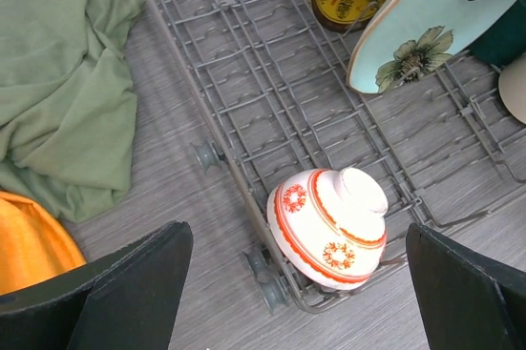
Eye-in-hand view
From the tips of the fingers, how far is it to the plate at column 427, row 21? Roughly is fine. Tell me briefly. The plate at column 427, row 21 is located 12 inches from the end effector's fingertips.
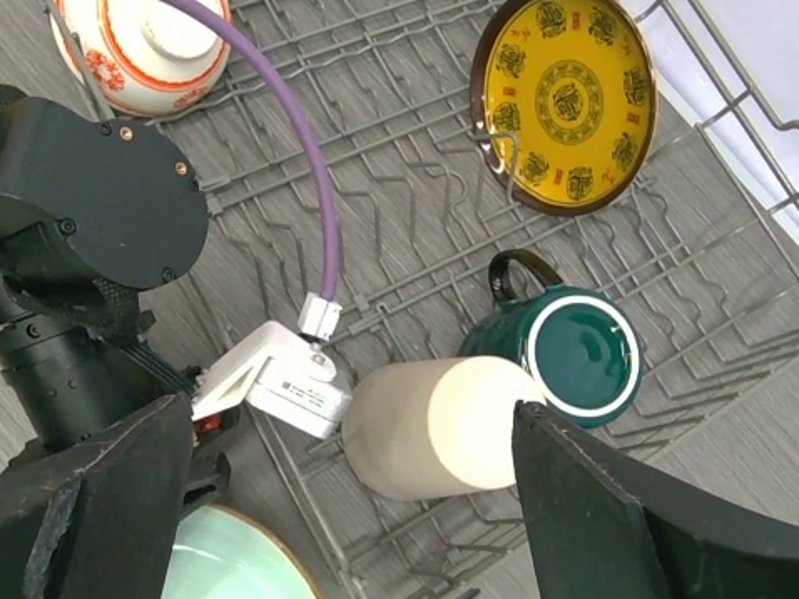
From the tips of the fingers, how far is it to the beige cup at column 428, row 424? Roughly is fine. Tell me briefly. The beige cup at column 428, row 424 is located 6 inches from the end effector's fingertips.
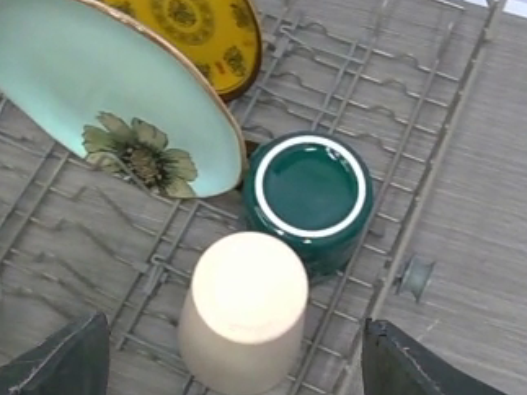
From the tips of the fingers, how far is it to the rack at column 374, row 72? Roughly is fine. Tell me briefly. The rack at column 374, row 72 is located 18 inches from the end effector's fingertips.
